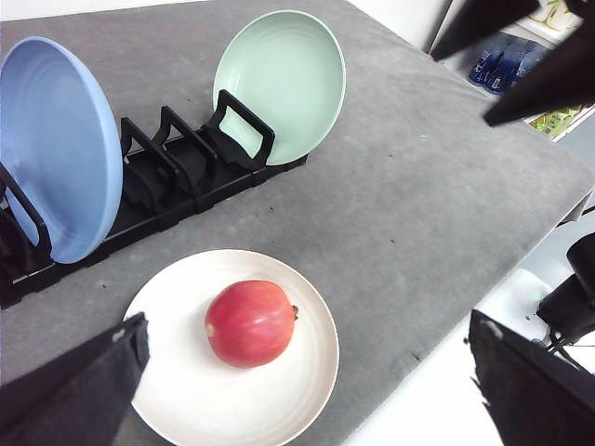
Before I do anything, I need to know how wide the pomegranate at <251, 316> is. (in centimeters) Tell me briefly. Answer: The pomegranate at <251, 316> has a width of 7.9 centimeters.
